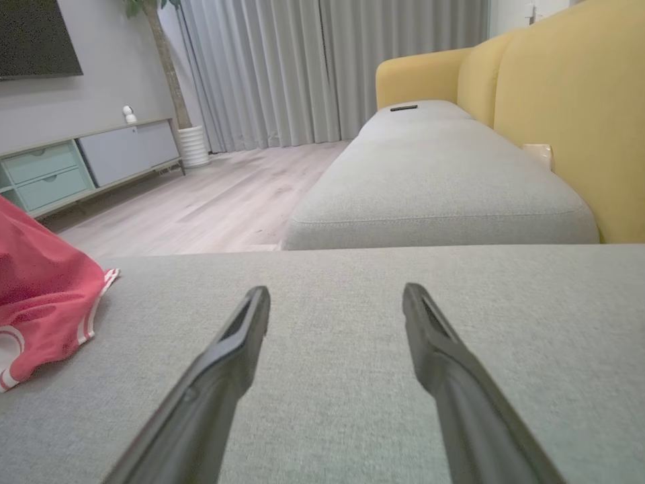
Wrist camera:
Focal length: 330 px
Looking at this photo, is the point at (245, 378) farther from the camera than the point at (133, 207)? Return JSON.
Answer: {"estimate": false}
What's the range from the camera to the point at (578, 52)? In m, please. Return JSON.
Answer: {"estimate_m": 0.66}
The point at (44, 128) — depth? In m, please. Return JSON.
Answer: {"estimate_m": 2.25}
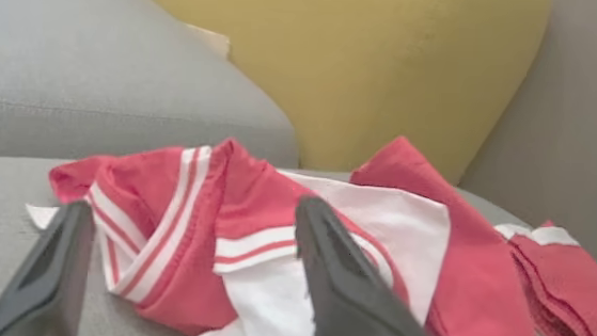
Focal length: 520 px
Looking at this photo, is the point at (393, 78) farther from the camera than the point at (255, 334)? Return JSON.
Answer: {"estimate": true}
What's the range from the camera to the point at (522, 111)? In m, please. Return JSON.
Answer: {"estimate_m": 0.96}
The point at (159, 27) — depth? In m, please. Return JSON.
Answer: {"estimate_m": 0.93}
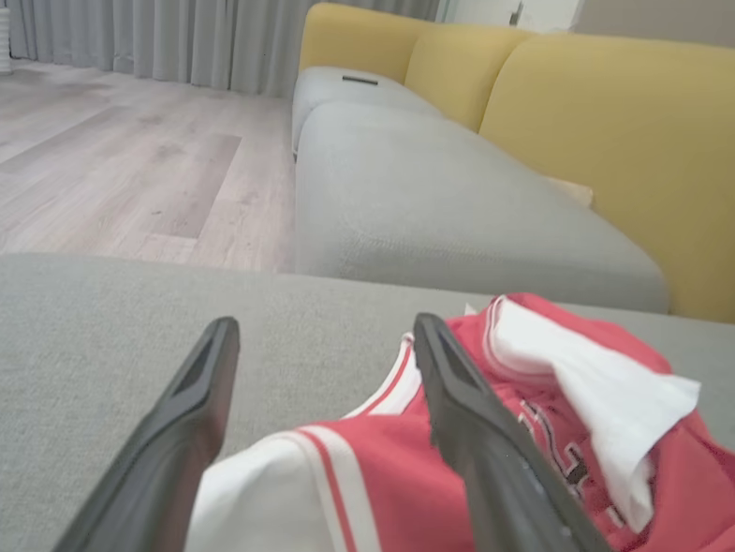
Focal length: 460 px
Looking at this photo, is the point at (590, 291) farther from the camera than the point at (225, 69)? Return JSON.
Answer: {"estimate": false}
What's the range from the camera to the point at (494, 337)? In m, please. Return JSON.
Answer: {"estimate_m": 0.30}
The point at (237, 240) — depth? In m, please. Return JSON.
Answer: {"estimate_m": 1.26}
